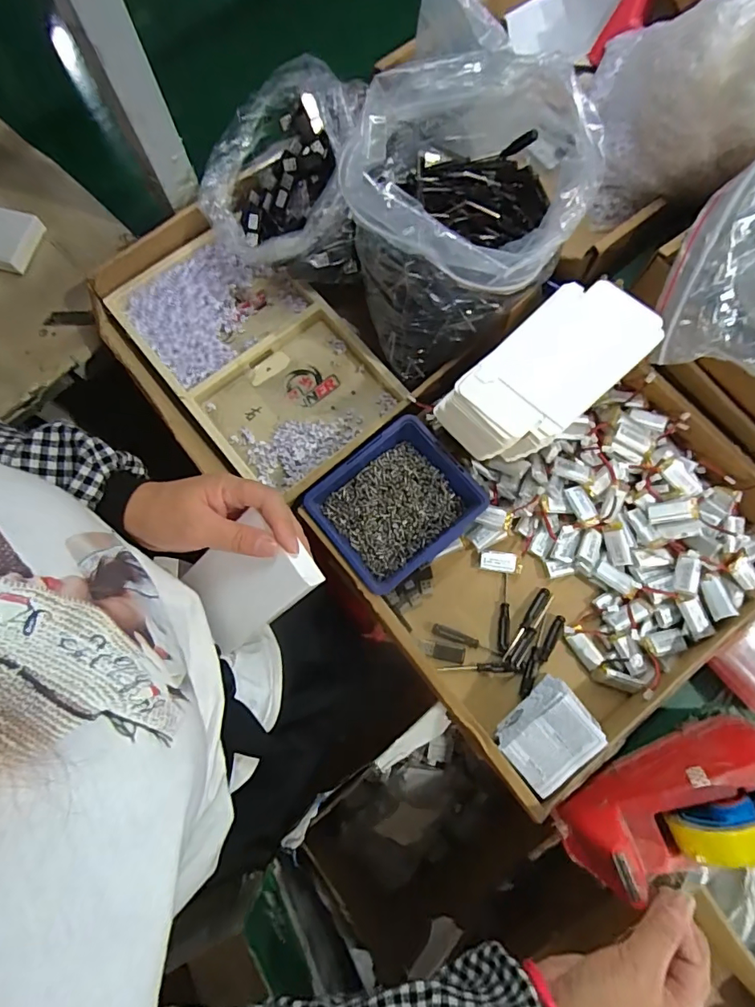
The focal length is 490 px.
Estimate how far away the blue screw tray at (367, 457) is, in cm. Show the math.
Edges: (337, 550), (453, 457)
Physical span across the view ≈ 14.7 cm
Span in pixels = √((453 - 337)² + (550 - 457)²) = 149 px
Depth = focal length · physical span / span in pixels = 490 · 14.7 / 149 = 48.3 cm
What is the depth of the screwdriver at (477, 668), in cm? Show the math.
Edges: (437, 670), (517, 670)
Physical span across the view ≈ 7.7 cm
Span in pixels = 517 - 437 = 80 px
Depth = focal length · physical span / span in pixels = 490 · 7.7 / 80 = 47.2 cm
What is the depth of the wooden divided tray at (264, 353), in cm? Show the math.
Edges: (174, 251), (343, 459)
Physical span across the view ≈ 29.6 cm
Span in pixels = √((343 - 174)² + (459 - 251)²) = 268 px
Depth = focal length · physical span / span in pixels = 490 · 29.6 / 268 = 54.1 cm
